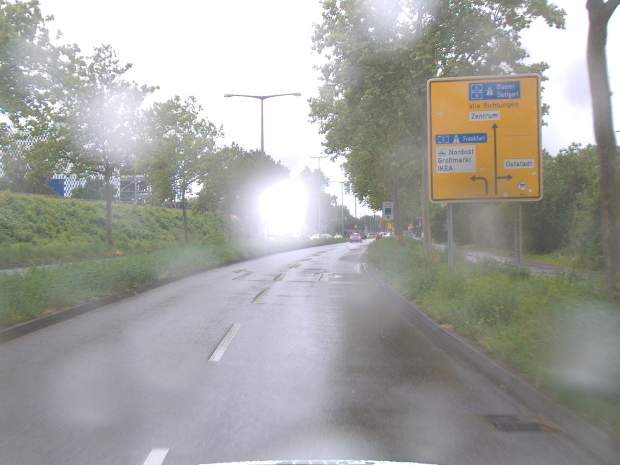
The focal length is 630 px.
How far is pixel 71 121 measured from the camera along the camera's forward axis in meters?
34.7

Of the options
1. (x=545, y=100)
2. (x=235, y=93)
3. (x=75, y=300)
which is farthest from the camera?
(x=235, y=93)

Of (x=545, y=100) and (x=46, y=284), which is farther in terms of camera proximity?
(x=545, y=100)

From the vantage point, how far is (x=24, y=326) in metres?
8.83

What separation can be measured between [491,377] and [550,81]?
10814mm

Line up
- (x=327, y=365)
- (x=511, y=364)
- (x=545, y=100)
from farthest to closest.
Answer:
(x=545, y=100)
(x=327, y=365)
(x=511, y=364)

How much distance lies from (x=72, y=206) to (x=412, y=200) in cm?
6139

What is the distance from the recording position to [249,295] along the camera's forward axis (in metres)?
14.4

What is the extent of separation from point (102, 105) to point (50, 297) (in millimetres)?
26606

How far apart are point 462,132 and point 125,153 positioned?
94.0 ft

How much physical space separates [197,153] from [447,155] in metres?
38.7

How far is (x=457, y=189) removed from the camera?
1646cm

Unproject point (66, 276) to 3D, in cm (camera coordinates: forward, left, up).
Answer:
(1187, 467, -81)

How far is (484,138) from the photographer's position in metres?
16.4

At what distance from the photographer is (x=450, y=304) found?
31.8 ft

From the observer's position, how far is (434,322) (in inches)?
397

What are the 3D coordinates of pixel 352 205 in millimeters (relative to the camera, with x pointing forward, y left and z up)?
(16796, -1126, 700)

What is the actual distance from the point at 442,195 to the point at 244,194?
5550cm

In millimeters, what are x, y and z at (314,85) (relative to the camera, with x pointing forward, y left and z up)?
(16531, -128, 3700)

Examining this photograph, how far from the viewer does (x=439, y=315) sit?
994 centimetres

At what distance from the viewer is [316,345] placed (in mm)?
8249

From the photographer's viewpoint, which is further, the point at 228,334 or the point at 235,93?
the point at 235,93

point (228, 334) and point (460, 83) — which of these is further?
point (460, 83)
